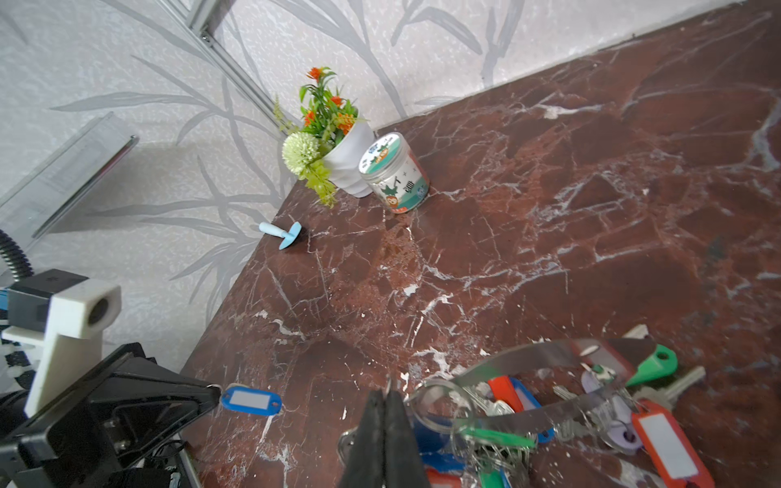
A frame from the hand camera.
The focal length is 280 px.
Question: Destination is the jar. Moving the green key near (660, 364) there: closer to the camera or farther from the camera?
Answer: Farther

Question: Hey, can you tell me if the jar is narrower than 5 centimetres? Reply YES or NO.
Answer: NO

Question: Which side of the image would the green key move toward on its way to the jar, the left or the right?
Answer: Left

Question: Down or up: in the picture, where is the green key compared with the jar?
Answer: Down

